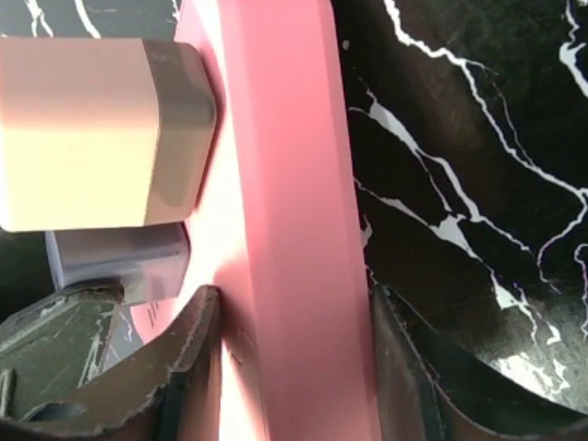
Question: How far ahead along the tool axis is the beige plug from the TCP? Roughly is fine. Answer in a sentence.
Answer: Only counting the approach direction, the beige plug is forward of the fingertip plane by 1 centimeter.

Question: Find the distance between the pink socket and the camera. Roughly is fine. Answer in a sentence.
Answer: The image puts the pink socket at a depth of 13 centimeters.

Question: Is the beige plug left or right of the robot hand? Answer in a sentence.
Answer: In the photo, the beige plug is found to the left of the gripper.

